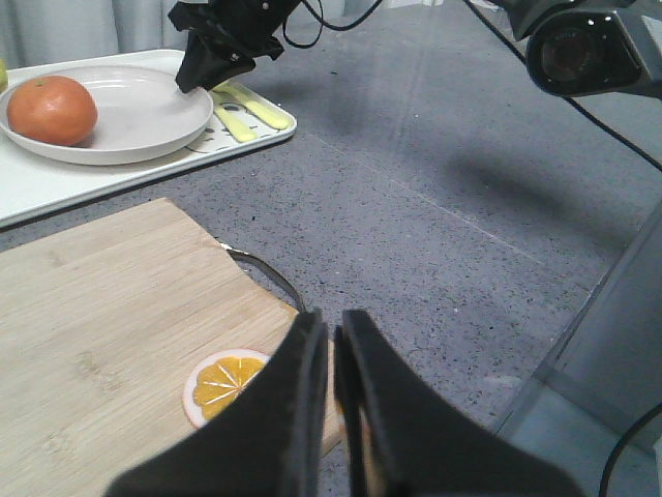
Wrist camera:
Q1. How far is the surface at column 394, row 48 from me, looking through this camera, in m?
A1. Seen from the camera, the surface at column 394, row 48 lies at a depth of 0.876 metres.

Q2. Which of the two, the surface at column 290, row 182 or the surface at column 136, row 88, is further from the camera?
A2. From the camera's viewpoint, the farther of the surface at column 290, row 182 and the surface at column 136, row 88 is the surface at column 136, row 88.

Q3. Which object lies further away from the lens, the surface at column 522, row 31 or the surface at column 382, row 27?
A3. For the surface at column 522, row 31 versus the surface at column 382, row 27, the deeper object is the surface at column 382, row 27.

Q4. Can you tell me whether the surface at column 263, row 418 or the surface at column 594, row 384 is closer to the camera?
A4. Looking at the surface at column 263, row 418 and the surface at column 594, row 384, what sits nearer the lens is the surface at column 263, row 418.

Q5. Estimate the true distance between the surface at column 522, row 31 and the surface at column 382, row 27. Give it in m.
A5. The surface at column 382, row 27 lies at a distance from the surface at column 522, row 31 of about 0.621 metres.

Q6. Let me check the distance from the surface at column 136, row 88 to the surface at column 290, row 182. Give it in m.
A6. From the surface at column 136, row 88 to the surface at column 290, row 182 it is 0.239 metres.

